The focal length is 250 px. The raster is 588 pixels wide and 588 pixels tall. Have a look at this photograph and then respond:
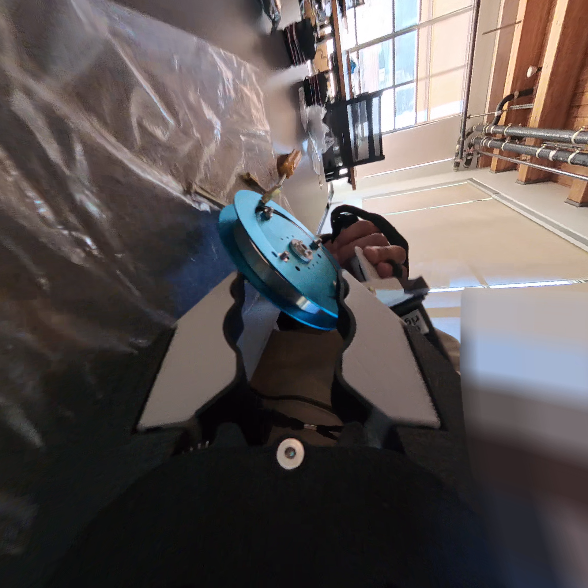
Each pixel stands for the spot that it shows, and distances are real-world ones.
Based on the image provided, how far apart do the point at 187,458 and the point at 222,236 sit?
0.102m

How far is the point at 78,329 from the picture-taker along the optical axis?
0.286 ft

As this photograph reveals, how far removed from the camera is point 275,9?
27.1cm

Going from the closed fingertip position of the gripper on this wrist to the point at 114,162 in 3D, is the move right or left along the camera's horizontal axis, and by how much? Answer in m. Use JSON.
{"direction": "left", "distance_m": 0.075}

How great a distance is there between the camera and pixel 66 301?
0.084 meters

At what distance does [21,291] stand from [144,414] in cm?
5.4

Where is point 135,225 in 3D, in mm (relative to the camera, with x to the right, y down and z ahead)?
(-71, -31, 111)

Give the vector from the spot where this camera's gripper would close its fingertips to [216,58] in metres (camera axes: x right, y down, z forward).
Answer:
(-0.057, -0.160, 0.029)

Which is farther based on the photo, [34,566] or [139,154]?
[139,154]

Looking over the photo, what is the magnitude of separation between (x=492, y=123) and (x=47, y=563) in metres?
6.030

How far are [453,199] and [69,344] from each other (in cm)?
513.5

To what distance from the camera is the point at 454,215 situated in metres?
3.653

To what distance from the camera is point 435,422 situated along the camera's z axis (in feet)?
0.201

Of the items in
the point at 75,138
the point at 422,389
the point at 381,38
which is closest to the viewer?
the point at 422,389

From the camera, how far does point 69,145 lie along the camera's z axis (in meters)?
0.088

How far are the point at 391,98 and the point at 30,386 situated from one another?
6.649 metres

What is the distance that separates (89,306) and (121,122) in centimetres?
8.1

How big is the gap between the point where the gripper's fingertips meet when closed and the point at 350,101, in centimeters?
218.8

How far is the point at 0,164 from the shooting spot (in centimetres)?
7.1

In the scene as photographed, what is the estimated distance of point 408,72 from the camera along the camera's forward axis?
4.711 meters

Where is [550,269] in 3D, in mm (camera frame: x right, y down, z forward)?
(2308, -225, 2223)

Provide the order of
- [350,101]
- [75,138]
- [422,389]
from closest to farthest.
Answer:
1. [422,389]
2. [75,138]
3. [350,101]

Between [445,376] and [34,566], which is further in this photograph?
[445,376]

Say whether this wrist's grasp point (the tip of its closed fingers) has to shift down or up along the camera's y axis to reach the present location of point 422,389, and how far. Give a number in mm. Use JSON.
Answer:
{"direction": "down", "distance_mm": 41}

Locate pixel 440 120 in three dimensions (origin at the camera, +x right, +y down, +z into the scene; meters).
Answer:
(2.940, -3.474, 4.940)

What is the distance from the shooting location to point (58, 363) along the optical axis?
81 mm

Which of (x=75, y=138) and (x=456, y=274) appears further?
(x=456, y=274)
